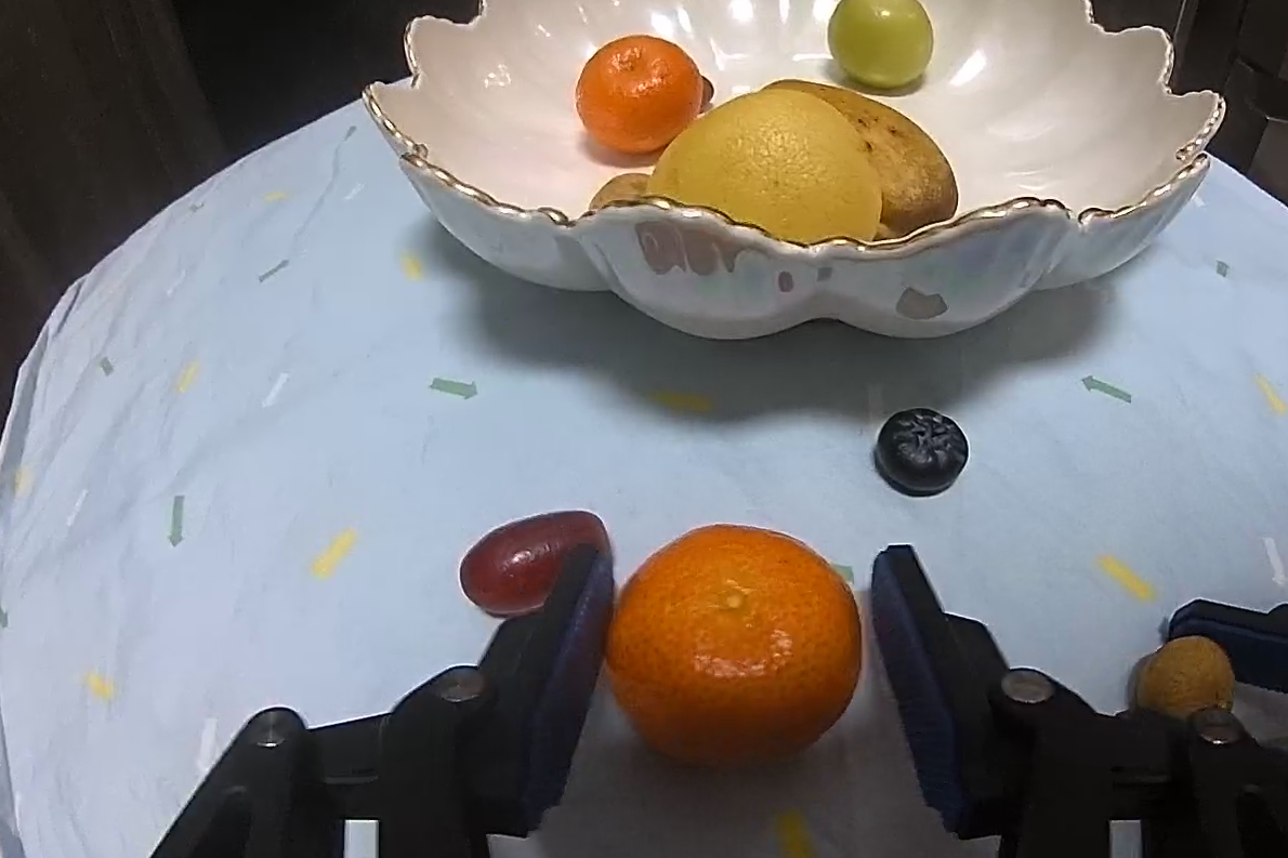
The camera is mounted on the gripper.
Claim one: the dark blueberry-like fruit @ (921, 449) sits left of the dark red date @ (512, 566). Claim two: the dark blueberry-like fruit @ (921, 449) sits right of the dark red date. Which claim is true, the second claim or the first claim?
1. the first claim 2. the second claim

2.

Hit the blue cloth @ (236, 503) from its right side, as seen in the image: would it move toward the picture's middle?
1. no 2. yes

1.

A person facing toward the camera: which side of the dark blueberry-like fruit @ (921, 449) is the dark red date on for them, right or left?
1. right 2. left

1.

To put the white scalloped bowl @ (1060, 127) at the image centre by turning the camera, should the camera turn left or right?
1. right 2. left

1.

